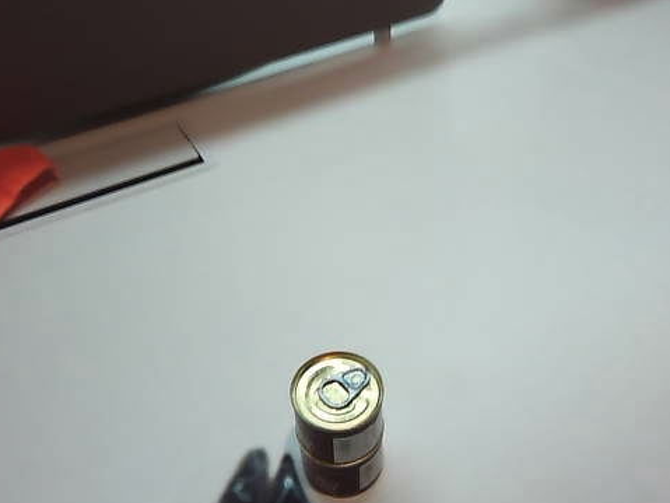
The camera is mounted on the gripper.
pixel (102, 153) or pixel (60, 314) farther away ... pixel (102, 153)
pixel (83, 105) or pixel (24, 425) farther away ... pixel (83, 105)
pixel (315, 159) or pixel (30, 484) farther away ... pixel (315, 159)
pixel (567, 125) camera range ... 70.0 centimetres
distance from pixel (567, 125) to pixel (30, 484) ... 60.7 centimetres
